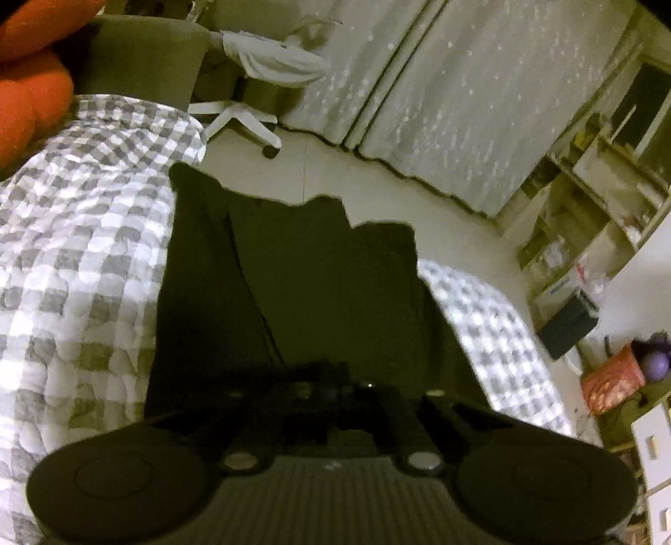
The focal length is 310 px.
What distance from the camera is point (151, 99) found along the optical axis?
0.33 m

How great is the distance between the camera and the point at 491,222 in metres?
2.10

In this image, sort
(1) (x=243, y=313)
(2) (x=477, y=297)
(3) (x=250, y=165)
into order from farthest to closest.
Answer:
(3) (x=250, y=165) → (2) (x=477, y=297) → (1) (x=243, y=313)

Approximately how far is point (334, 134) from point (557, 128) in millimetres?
1527

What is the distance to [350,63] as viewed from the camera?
1.30 metres

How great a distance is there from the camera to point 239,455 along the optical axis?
61mm

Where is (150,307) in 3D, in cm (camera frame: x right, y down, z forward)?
(-10.9, 0.7, 16.7)

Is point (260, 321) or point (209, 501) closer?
point (209, 501)

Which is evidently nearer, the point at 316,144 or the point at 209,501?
the point at 209,501

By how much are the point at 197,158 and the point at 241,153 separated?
0.91 meters

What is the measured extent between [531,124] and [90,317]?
7.330ft

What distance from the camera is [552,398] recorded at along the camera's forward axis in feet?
0.97

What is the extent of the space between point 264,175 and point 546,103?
1.80 metres

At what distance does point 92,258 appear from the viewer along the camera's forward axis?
0.16 m

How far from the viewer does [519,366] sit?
0.30m

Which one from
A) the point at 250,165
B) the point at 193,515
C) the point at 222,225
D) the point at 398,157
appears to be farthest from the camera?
the point at 398,157

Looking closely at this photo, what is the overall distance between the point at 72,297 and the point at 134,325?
0.04 m

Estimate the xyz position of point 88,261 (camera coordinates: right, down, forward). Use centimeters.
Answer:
(-15.3, -2.2, 15.3)

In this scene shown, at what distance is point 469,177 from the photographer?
5.842 ft

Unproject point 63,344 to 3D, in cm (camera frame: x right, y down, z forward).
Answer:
(-14.3, 2.6, 12.0)

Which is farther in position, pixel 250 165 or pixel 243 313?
pixel 250 165

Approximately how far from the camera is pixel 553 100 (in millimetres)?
1335

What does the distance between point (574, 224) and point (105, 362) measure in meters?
2.38
